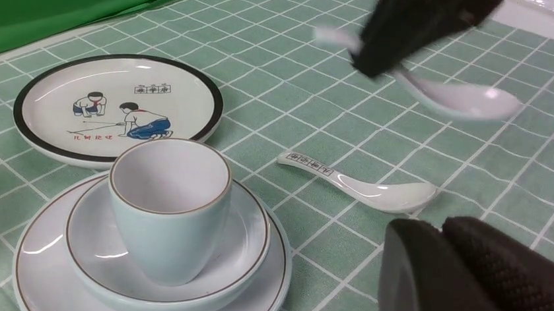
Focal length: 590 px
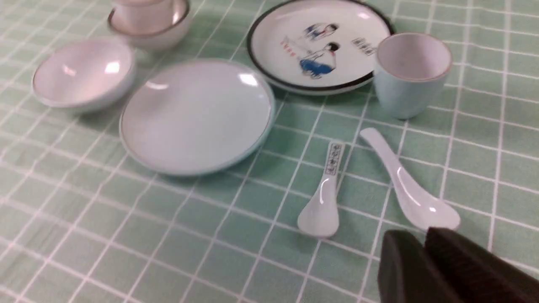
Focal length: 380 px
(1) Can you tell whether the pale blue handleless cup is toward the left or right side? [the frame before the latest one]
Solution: Left.
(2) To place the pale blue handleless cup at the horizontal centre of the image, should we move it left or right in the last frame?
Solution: Left.
